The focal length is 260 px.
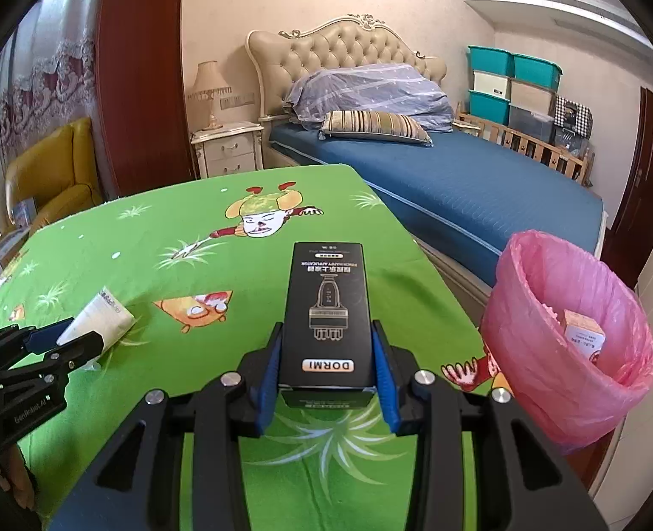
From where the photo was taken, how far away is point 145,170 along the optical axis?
62.0 cm

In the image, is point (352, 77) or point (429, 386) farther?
point (352, 77)

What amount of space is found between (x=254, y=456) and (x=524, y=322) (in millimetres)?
202

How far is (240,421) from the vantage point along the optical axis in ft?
0.21

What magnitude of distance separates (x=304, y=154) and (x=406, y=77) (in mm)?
1075

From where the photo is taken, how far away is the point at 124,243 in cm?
26.9

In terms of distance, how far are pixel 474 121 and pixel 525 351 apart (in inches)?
137.20

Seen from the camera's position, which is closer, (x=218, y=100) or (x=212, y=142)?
(x=212, y=142)

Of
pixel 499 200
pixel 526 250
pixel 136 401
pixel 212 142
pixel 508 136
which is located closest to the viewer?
pixel 136 401

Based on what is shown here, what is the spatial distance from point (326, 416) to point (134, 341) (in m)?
0.16

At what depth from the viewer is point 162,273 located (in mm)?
223

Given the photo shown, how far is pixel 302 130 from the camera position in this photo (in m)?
1.45

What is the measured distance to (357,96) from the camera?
55.59 inches

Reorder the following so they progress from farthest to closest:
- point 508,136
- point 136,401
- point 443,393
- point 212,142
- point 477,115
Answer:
point 477,115, point 508,136, point 212,142, point 136,401, point 443,393

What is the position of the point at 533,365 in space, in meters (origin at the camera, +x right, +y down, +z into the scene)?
(0.153, 0.074, 0.137)

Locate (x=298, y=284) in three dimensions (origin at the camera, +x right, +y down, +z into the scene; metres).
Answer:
(-0.014, 0.009, 0.127)

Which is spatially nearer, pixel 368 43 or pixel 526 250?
pixel 526 250

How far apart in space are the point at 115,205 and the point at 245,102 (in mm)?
1683

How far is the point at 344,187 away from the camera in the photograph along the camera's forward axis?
1.208ft

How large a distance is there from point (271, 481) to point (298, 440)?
29mm

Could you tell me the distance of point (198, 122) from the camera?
147.7 centimetres

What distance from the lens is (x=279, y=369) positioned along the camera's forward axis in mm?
97

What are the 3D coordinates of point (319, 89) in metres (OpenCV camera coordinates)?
(-0.048, -1.081, 1.352)
